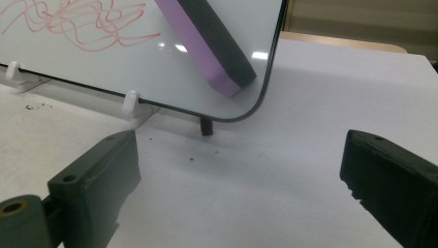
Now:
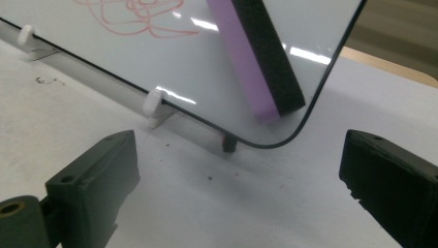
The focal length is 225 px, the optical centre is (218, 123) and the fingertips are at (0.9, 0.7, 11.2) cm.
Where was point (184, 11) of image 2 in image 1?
[145, 19]
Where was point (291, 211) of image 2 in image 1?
[271, 173]
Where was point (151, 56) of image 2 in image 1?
[123, 63]
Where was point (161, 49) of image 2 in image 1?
[131, 55]
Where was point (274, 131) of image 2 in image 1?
[240, 104]
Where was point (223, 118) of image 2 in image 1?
[193, 102]
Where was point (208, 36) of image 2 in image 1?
[168, 35]
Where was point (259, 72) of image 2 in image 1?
[209, 51]
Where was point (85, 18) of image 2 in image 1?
[62, 44]
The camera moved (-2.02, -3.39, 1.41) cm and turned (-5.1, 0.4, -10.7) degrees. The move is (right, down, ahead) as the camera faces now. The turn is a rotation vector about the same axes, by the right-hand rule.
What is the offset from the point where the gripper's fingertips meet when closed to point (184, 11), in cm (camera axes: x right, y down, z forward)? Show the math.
Match in image 1: (145, 19)
Lens distortion: small
Corrected for the turn = (145, 19) rotated by (5.1, -0.4, 10.7) degrees = (163, -19)
Parallax in y = -19 - 11 = -30 px
Pixels from centre = -19 - 123 = -142 px
Depth = (focal length * move down - pixels from centre * move ahead) / parallax = (225 * (-3.39) - (-142) * 1.41) / (-30) = (-762.75 - (-200.22)) / (-30) = -562.53 / (-30) = 18.8 cm
Right of the camera = (x - centre x) * depth / focal length = (184 - 218) * 18.8 / 225 = -2.8 cm
Down from the camera = (y - centre y) * depth / focal length = (11 - 123) * 18.8 / 225 = -9.4 cm
From the fingertips = (right, down, depth) - fingertips = (-2.8, -9.4, 18.8) - (0.9, 0.7, 11.2) = (-3.7, -10.1, 7.6) cm
Between the fingers? no
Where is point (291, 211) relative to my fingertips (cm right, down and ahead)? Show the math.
Match in image 1: (271, 173)
Lens distortion: small
Corrected for the turn = (271, 173) rotated by (5.1, -0.4, 10.7) degrees = (260, 161)
Parallax in y = 161 - 211 = -50 px
Pixels from centre = 161 - 123 = 38 px
Depth = (focal length * move down - pixels from centre * move ahead) / parallax = (225 * (-3.39) - 38 * 1.41) / (-50) = (-762.75 - 53.58) / (-50) = -816.33 / (-50) = 16.3 cm
Right of the camera = (x - centre x) * depth / focal length = (291 - 218) * 16.3 / 225 = 5.3 cm
Down from the camera = (y - centre y) * depth / focal length = (211 - 123) * 16.3 / 225 = 6.4 cm
From the fingertips = (right, down, depth) - fingertips = (5.3, 6.4, 16.3) - (0.9, 0.7, 11.2) = (4.4, 5.7, 5.1) cm
Between the fingers? no
